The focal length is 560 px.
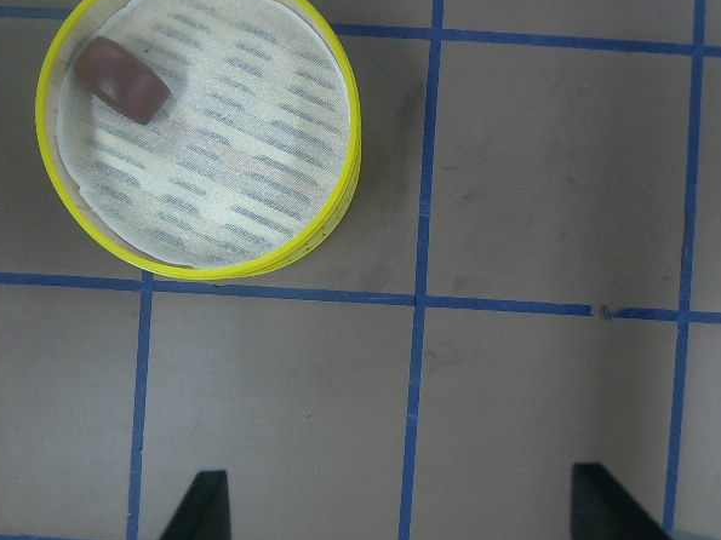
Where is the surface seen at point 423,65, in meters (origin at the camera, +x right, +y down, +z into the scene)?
(0.056, -0.181, 0.495)

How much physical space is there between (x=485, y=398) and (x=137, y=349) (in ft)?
1.028

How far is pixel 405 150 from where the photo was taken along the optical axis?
49.7 centimetres

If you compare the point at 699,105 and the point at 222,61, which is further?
the point at 699,105

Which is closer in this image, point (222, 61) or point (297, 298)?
point (222, 61)

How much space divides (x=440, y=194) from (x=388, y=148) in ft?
0.203

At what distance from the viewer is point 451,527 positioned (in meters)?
0.503

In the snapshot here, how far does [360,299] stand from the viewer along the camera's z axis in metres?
0.499

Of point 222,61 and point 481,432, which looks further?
point 481,432

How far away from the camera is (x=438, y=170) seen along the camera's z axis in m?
0.497

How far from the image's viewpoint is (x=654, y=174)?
1.633 ft

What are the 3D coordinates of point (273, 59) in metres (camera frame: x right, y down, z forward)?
(-0.064, -0.153, 0.408)

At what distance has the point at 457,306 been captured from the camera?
50.0 centimetres

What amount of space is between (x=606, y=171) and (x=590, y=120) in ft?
0.155

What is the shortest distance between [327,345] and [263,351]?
5.7 centimetres

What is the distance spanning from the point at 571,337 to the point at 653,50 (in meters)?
0.266

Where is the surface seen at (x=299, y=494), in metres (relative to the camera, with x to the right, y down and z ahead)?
(-0.054, 0.201, 0.502)

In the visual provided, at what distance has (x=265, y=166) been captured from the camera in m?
0.411

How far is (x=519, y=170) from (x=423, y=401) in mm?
223

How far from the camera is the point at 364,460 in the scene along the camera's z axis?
501mm

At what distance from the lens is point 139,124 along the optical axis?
0.407m
